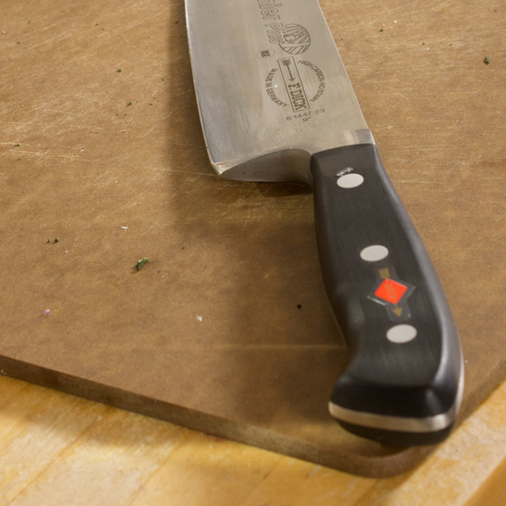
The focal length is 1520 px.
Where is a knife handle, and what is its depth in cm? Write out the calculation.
Location: (384, 304)
Edges: (344, 146), (416, 443)
Size in the image = √((416 - 344)² + (443 - 146)²) = 306 px
Physical size ≈ 8.5 cm
Depth = focal length × physical size / size in the image = 1520 × 8.5 / 306 = 42.2 cm
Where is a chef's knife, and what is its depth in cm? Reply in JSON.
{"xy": [318, 146], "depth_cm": 48.9}
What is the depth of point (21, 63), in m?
0.561
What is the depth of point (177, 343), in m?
0.460
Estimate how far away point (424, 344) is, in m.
0.409
